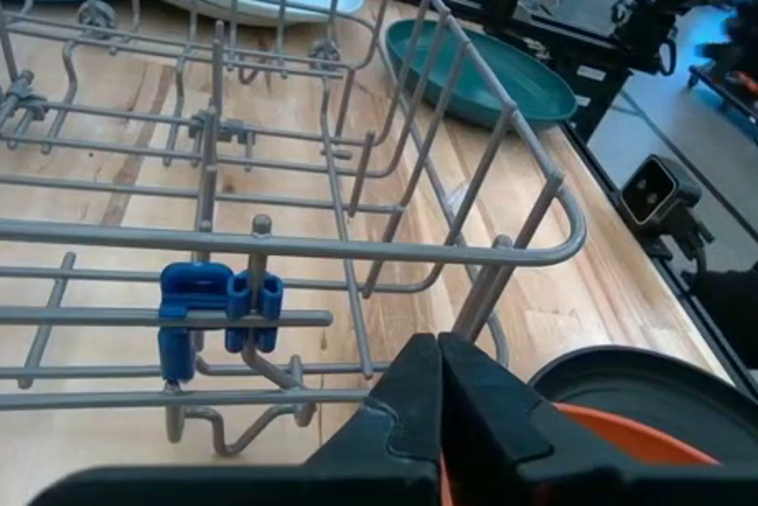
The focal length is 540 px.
<question>Move the end effector until it points at the rack at [25, 106] — how far in each direction, sideways and vertical?
a. 20.8 cm to the right, 3.9 cm up b. 20.8 cm to the left, 3.9 cm down c. 20.8 cm to the right, 3.9 cm down d. 20.8 cm to the left, 3.9 cm up</question>
<answer>d.</answer>
<question>To line the hand up with the black plate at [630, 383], how far left or right, and how far up or down?
a. 11.7 cm to the left, 9.7 cm down b. 11.7 cm to the left, 9.7 cm up c. 11.7 cm to the right, 9.7 cm down d. 11.7 cm to the right, 9.7 cm up</question>
<answer>c.</answer>
<question>Along the line the hand is pointing, how far ahead of the fingertips does the black plate lie?
a. 9.3 cm b. 5.9 cm c. 14.6 cm d. 22.9 cm</question>
<answer>c.</answer>
